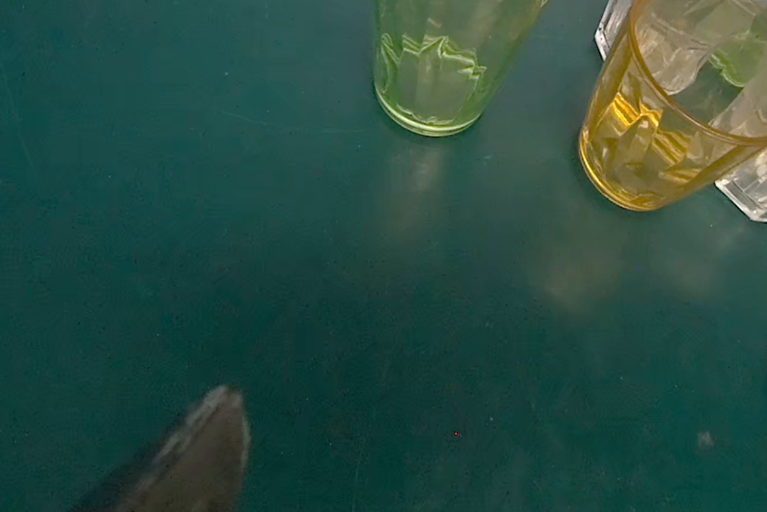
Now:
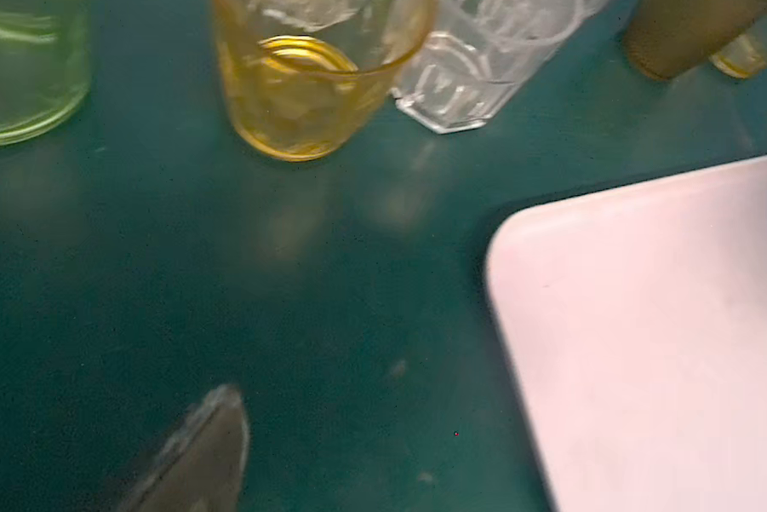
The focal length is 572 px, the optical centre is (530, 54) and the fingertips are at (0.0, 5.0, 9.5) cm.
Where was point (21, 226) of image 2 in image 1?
[431, 202]
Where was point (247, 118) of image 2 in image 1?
[603, 160]
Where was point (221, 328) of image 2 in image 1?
[563, 338]
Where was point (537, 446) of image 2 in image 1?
out of view
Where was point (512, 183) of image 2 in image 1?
out of view
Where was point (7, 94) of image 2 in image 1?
[440, 100]
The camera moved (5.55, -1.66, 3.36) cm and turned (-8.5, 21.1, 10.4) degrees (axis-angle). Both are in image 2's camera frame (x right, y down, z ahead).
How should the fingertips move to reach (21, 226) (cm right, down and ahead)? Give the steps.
Match in image 1: (431, 202)
Lens distortion: small
Without the rotation = (431, 202) rotated by (8.5, -21.1, -10.4) degrees = (221, 165)
Shift in x = 221 - 21 = 200 px
Pixels from centre = 221 - 530 = -309 px
Depth = (focal length × move right - pixels from centre × move ahead) / shift = (572 × 5.55 - (-309) × 3.36) / 200 = (3174.6 - (-1038.24)) / 200 = 4212.84 / 200 = 21.1 cm
Right of the camera ≈ -18.8 cm
Down from the camera ≈ 5.9 cm
Offset = (right, down, depth) - fingertips = (-18.8, 5.9, 21.1) - (0.0, 5.0, 9.5) = (-18.8, 0.9, 11.6) cm
Is that point where the fingertips would close? no
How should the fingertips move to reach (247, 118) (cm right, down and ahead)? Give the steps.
Match in image 1: (603, 160)
Lens distortion: small
Without the rotation = (603, 160) rotated by (8.5, -21.1, -10.4) degrees = (401, 79)
Shift in x = 401 - 247 = 154 px
Pixels from centre = 401 - 530 = -129 px
Depth = (focal length × move right - pixels from centre × move ahead) / shift = (572 × 5.55 - (-129) × 3.36) / 154 = (3174.6 - (-433.44)) / 154 = 3608.04 / 154 = 23.4 cm
Right of the camera ≈ -11.6 cm
Down from the camera ≈ 2.4 cm
Offset = (right, down, depth) - fingertips = (-11.6, 2.4, 23.4) - (0.0, 5.0, 9.5) = (-11.6, -2.6, 13.9) cm
Is that point where the fingertips would close? no
